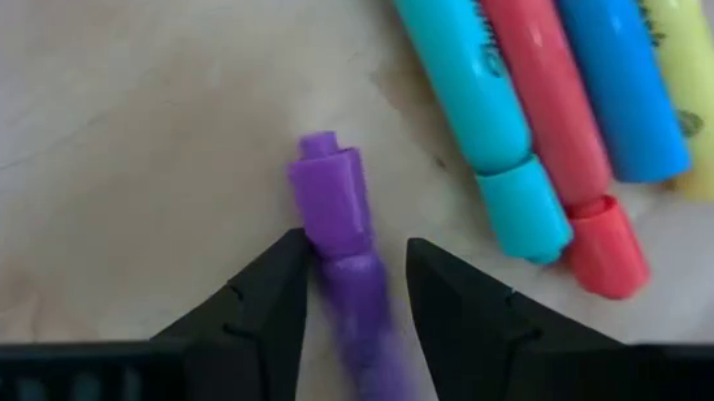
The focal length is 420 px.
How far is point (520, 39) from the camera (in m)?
0.100
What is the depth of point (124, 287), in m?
0.102
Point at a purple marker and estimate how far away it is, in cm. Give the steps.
Position in the image: (342, 236)
Edge pixels: (322, 281), (384, 267)
Size in pixels = sqrt((384 - 322)^2 + (281 - 267)^2) = 64 px
Actual size ≈ 1.6 cm
Depth = focal length * actual size / size in pixels = 420 * 1.6 / 64 = 10.5 cm
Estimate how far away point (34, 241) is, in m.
0.097
